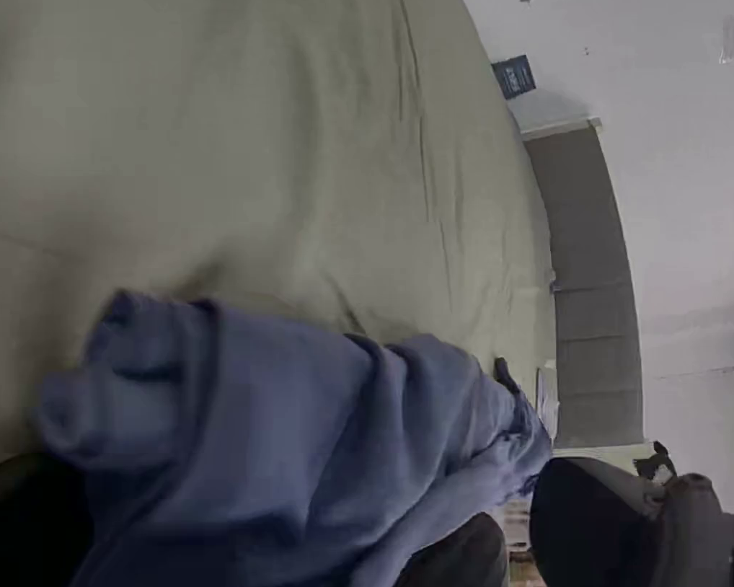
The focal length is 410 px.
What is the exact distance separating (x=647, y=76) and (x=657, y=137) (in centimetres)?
40.5

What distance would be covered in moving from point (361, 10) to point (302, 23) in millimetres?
104

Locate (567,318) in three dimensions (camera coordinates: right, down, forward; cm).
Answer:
(63.5, 8.4, 120.3)

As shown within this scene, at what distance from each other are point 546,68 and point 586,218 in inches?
21.12

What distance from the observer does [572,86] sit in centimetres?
127.0

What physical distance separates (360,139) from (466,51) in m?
0.621

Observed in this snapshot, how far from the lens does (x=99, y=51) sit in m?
0.087

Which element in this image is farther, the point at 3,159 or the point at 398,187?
the point at 398,187

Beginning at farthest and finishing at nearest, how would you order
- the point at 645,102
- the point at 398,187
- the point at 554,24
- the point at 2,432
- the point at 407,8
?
the point at 645,102 > the point at 554,24 > the point at 407,8 > the point at 398,187 > the point at 2,432

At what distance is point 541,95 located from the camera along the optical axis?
1.338 meters

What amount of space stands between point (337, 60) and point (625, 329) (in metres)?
1.257

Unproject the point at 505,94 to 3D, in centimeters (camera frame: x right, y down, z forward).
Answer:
(52.8, -72.1, 134.3)

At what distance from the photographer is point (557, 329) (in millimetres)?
1207

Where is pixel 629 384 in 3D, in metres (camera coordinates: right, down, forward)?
(0.807, 0.285, 1.085)

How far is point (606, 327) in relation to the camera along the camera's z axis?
1.151m

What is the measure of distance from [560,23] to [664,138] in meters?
0.846

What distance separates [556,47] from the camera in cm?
111.3

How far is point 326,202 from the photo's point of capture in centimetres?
19.0

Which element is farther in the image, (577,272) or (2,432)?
(577,272)

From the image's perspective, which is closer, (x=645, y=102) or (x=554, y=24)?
(x=554, y=24)

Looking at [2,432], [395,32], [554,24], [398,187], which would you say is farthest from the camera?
[554,24]

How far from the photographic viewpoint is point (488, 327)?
1.548 feet

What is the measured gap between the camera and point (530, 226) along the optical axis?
102.4cm
